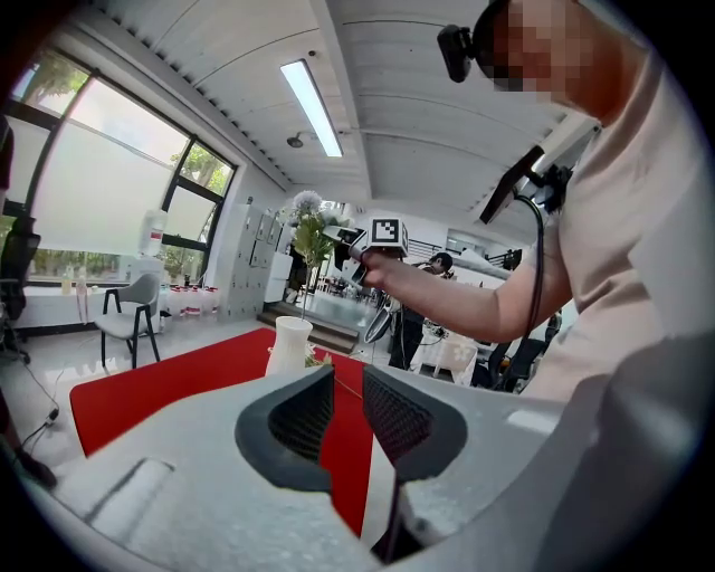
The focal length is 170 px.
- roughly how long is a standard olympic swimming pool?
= 50 metres
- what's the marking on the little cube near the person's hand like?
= it has a black and white square pattern, like a printed tracking marker.
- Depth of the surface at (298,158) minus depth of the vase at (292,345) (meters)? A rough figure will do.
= 2.1
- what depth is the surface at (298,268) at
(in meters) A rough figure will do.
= 3.8
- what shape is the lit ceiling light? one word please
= rectangular
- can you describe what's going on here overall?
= someone in a light t-shirt is using a hand-held gripper to hold a flower stem by a white vase on a red-topped table. it's a bright indoor room with big windows, a chair and lockers along the side, and more people and equipment in the back. a pair of dark gripper fingers is in the foreground.
